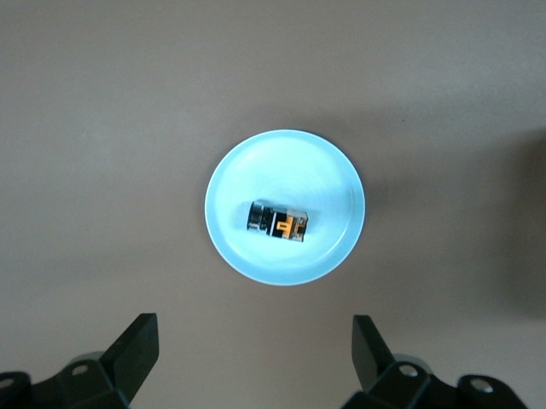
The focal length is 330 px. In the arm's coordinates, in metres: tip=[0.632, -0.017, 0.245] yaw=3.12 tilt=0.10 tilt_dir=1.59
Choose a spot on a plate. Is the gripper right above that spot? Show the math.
Plate: pixel (246, 167)
Going straight down, the gripper lands at: (265, 228)
Offset right in the image ~ -0.020 m
Offset up in the image ~ 0.066 m
Image right, in the arm's axes = (cos(yaw), sin(yaw)) = (cos(3.12), sin(3.12)) = (-1.000, 0.022)
Image up, in the arm's axes = (-sin(yaw), cos(yaw)) = (-0.022, -1.000)
Move = offset right * image right + offset up * image up = -0.020 * (-1.000, 0.022) + 0.066 * (-0.022, -1.000) = (0.019, -0.066) m
Goal = tip + move = (0.632, -0.017) + (0.019, -0.066) = (0.651, -0.083) m
Length of the move = sqrt(0.019**2 + (-0.066)**2) = 0.069 m
Lined up (within 0.02 m)? 0.069 >= 0.02, so no
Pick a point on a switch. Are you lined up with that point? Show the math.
Switch: pixel (278, 224)
Going straight down, the gripper lands at: (265, 228)
Offset right in the image ~ 0.015 m
Offset up in the image ~ 0.004 m
Image right, in the arm's axes = (cos(yaw), sin(yaw)) = (cos(3.12), sin(3.12)) = (-1.000, 0.022)
Image up, in the arm's axes = (-sin(yaw), cos(yaw)) = (-0.022, -1.000)
Move = offset right * image right + offset up * image up = 0.015 * (-1.000, 0.022) + 0.004 * (-0.022, -1.000) = (-0.015, -0.004) m
Goal = tip + move = (0.632, -0.017) + (-0.015, -0.004) = (0.617, -0.021) m
Length of the move = sqrt((-0.015)**2 + (-0.004)**2) = 0.016 m
Lined up (within 0.02 m)? 0.016 < 0.02, so yes
